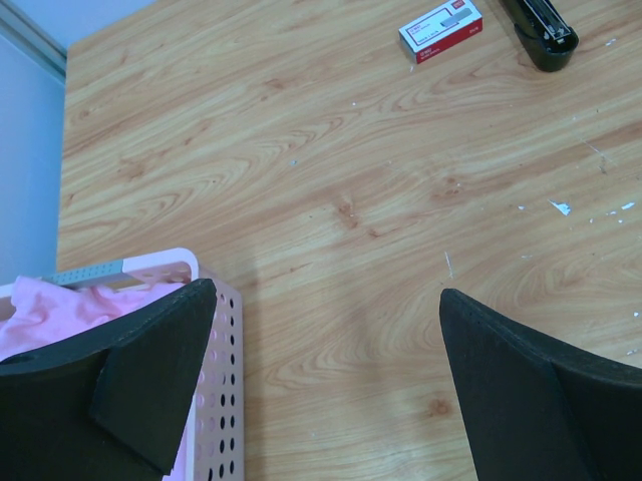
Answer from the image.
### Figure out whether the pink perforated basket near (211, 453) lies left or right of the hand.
Left!

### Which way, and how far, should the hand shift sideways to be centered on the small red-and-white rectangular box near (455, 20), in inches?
My estimate is 4.5 in right.

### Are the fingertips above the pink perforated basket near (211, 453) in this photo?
Yes.

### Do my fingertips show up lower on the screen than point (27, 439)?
No.

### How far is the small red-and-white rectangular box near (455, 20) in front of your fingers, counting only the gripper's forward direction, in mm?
Around 314 mm forward.

